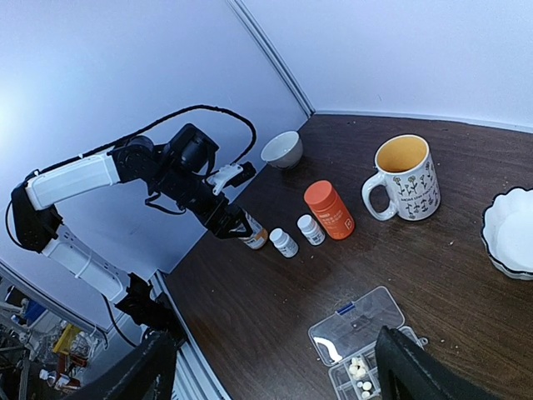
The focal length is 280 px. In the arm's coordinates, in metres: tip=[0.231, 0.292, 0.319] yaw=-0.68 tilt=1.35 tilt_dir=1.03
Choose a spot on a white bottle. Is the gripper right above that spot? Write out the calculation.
White bottle: at (281, 241)
Where the gripper would land: below the picture
Offset right in the picture ≈ -0.137 m
Offset up in the picture ≈ 0.320 m
Picture right, in the arm's axes = (cos(yaw), sin(yaw)) = (cos(-0.68), sin(-0.68)) = (0.778, -0.629)
Picture up, in the arm's axes = (-sin(yaw), cos(yaw)) = (0.629, 0.778)
Move = offset right · picture right + offset up · picture up = -0.137 · (0.778, -0.629) + 0.320 · (0.629, 0.778) = (0.095, 0.335) m
Goal = tip + move = (0.231, 0.292) + (0.095, 0.335) = (0.326, 0.627) m
Distance to move = √(0.095² + 0.335²) = 0.348 m
Lined up (within 0.02 m)? 0.348 ≥ 0.02, so no
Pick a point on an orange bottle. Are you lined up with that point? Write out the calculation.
Orange bottle: at (321, 196)
Where the gripper would land: below the picture
Offset right in the picture ≈ -0.028 m
Offset up in the picture ≈ 0.317 m
Picture right, in the arm's axes = (cos(yaw), sin(yaw)) = (cos(-0.68), sin(-0.68)) = (0.778, -0.629)
Picture up, in the arm's axes = (-sin(yaw), cos(yaw)) = (0.629, 0.778)
Move = offset right · picture right + offset up · picture up = -0.028 · (0.778, -0.629) + 0.317 · (0.629, 0.778) = (0.178, 0.264) m
Goal = tip + move = (0.231, 0.292) + (0.178, 0.264) = (0.409, 0.556) m
Distance to move = √(0.178² + 0.264²) = 0.318 m
Lined up (within 0.02 m)? 0.318 ≥ 0.02, so no
